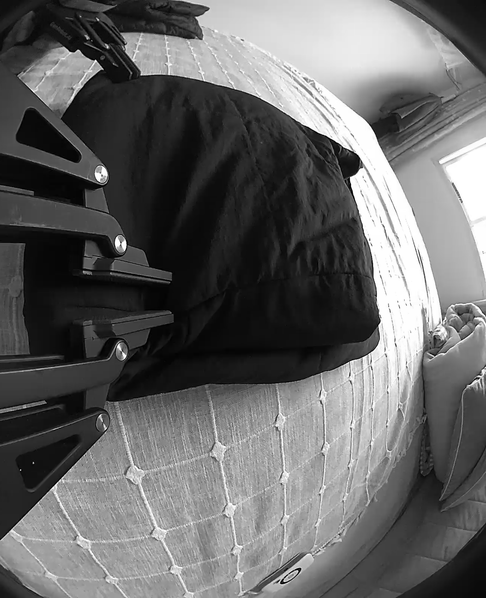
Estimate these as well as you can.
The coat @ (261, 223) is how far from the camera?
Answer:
Around 14.2 centimetres
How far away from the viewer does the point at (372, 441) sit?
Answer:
Around 26.9 centimetres
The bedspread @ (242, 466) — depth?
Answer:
Around 16.1 centimetres
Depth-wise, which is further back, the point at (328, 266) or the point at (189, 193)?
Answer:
The point at (328, 266)
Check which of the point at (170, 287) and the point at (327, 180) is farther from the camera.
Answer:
The point at (327, 180)
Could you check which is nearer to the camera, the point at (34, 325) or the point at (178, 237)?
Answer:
The point at (34, 325)
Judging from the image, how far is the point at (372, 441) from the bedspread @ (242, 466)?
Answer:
Around 26.9 centimetres
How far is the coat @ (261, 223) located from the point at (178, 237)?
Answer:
Around 5.4 centimetres
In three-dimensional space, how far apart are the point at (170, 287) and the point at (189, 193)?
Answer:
Around 5.8 centimetres
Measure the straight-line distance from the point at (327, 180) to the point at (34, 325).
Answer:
Around 24.5 centimetres
